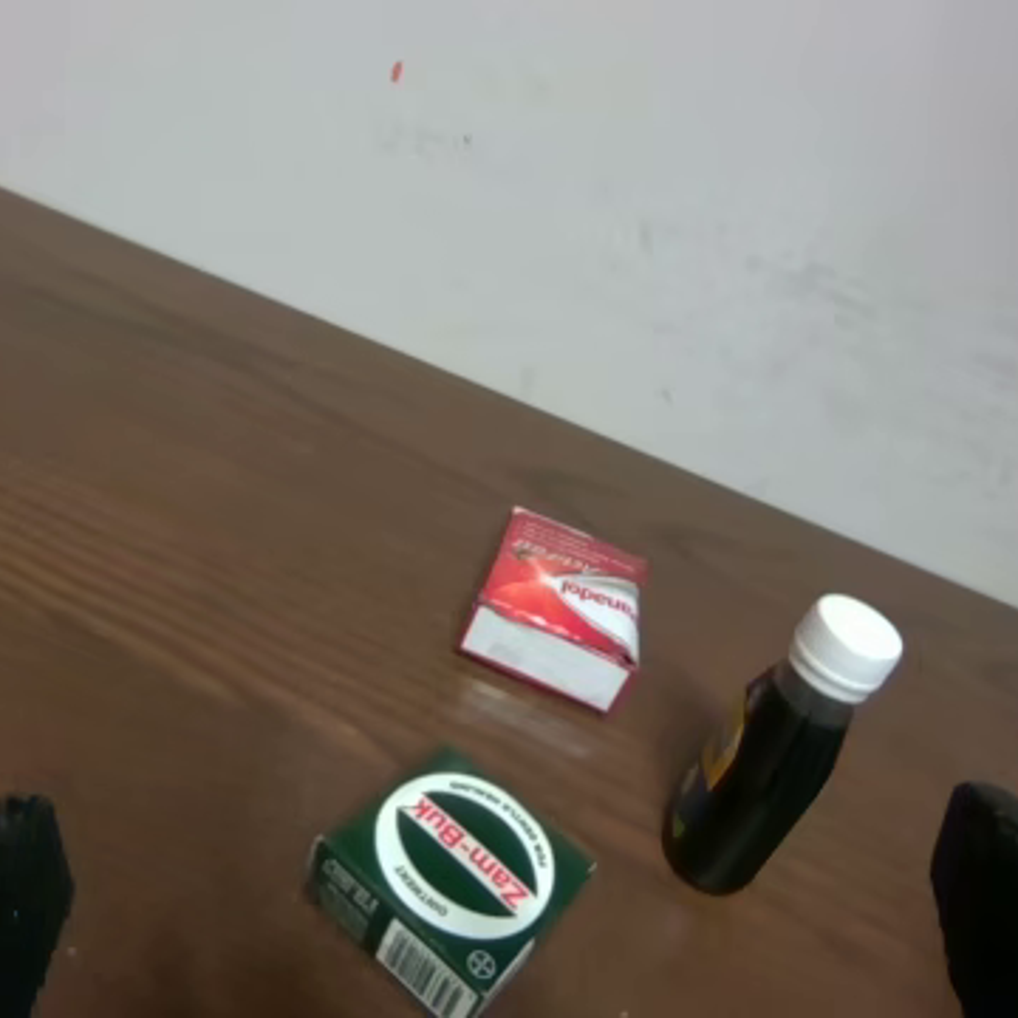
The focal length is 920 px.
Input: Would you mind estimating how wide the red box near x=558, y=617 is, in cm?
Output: Something like 6.5 cm.
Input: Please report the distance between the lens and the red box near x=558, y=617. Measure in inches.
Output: Maybe 14.6 in.
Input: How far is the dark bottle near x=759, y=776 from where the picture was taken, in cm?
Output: 29.7 cm or so.
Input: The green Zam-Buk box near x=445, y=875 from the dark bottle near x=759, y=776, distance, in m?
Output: Straight line: 0.109 m.
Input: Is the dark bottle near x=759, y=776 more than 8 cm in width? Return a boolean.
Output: false
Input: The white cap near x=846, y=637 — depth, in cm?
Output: Depth: 27.7 cm.
